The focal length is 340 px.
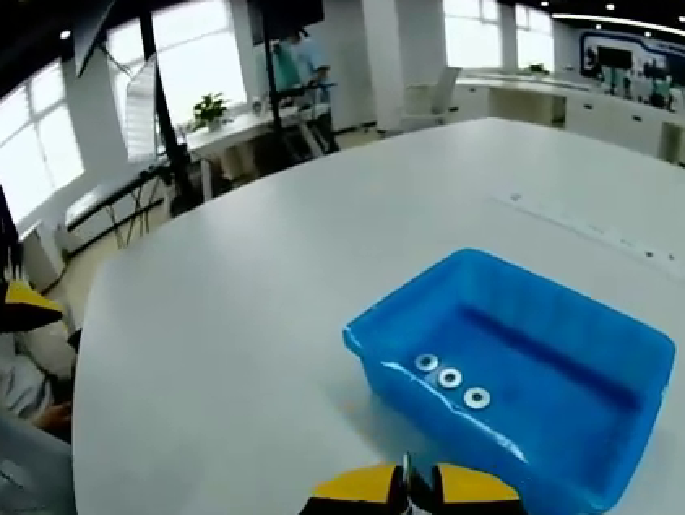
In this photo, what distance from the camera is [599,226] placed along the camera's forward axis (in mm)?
335

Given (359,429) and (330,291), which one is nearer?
(359,429)

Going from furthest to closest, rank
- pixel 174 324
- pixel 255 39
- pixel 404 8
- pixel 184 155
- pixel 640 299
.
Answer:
pixel 404 8
pixel 255 39
pixel 184 155
pixel 174 324
pixel 640 299

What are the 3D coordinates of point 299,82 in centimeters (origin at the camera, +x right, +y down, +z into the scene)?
(-24.6, -85.7, 152.8)

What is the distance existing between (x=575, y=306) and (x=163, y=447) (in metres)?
0.31

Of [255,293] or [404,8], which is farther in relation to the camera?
[404,8]

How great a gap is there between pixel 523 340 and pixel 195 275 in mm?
379

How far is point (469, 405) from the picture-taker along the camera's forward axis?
0.604ft

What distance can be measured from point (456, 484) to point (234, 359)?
0.770ft

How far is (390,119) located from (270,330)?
4045 mm

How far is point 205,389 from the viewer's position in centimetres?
24.9

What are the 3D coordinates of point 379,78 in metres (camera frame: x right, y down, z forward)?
(0.334, -2.138, 3.696)

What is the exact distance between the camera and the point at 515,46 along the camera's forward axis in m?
4.45

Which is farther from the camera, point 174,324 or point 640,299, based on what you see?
point 174,324

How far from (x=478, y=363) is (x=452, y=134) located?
73.7 centimetres

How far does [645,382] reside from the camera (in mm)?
139

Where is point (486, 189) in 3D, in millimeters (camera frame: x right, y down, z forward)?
(208, -105, 470)

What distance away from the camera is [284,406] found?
22.0 centimetres

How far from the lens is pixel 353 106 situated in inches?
172.78

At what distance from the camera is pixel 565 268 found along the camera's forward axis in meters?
0.28

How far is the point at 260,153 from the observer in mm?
2616

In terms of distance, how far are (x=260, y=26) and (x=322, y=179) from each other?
4.856 ft

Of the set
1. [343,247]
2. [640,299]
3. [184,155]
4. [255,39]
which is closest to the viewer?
[640,299]
